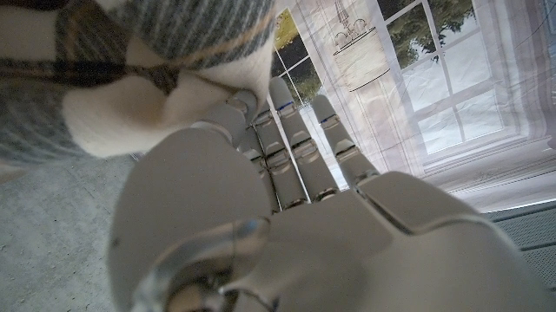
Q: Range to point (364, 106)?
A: About 57.4cm
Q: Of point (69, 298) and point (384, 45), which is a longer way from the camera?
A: Point (69, 298)
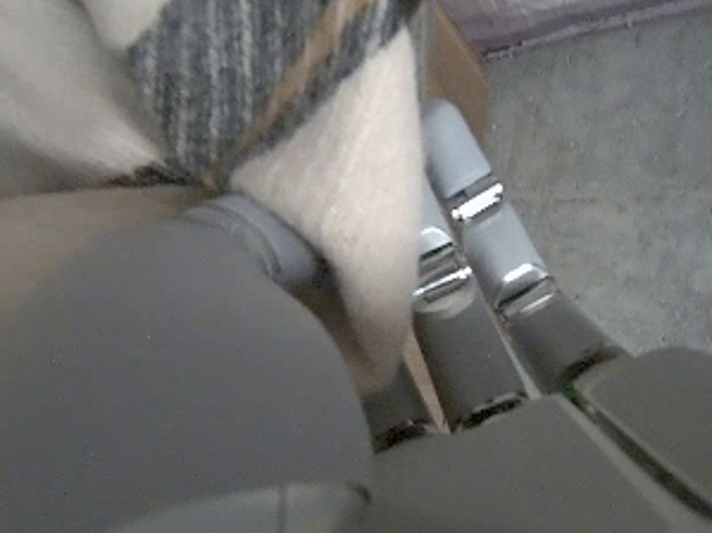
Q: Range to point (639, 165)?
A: About 69.2cm
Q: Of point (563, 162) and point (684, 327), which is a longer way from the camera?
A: Point (563, 162)
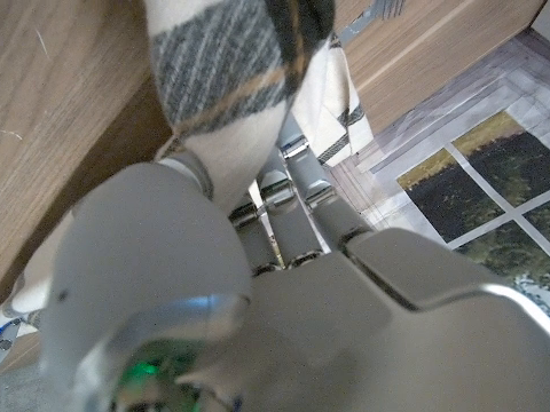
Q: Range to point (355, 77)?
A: About 32.7cm
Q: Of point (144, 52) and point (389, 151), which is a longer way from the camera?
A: Point (389, 151)
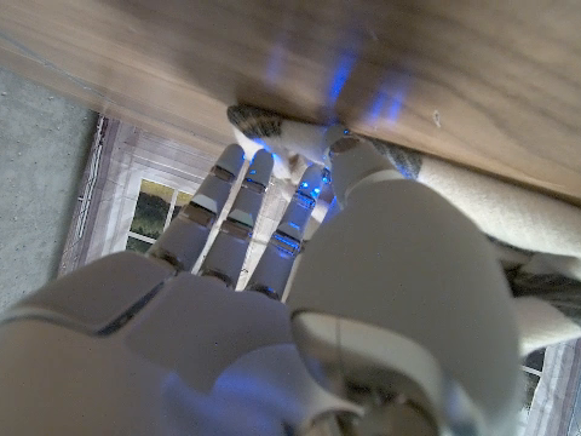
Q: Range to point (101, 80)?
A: About 24.5cm
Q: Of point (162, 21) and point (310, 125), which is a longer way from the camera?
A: Point (310, 125)
